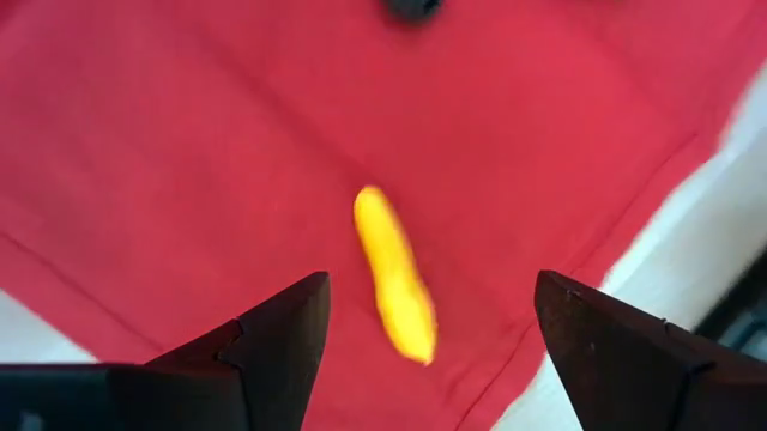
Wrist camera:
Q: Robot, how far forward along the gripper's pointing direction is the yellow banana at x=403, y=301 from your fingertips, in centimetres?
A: Around 2.2 centimetres forward.
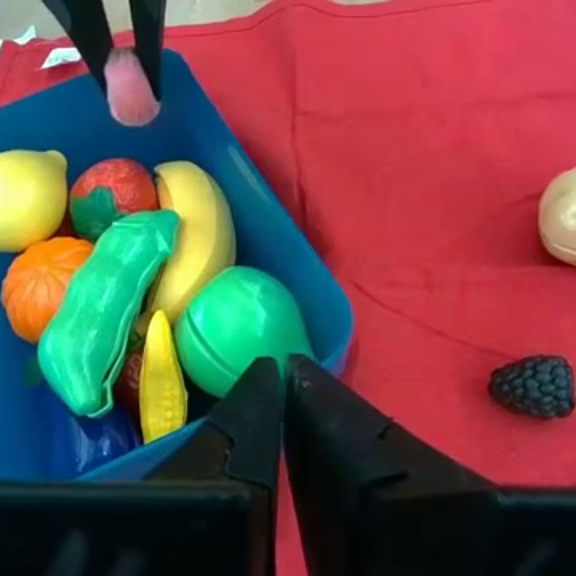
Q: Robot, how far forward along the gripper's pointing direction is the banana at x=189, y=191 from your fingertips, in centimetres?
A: Around 14.1 centimetres forward.
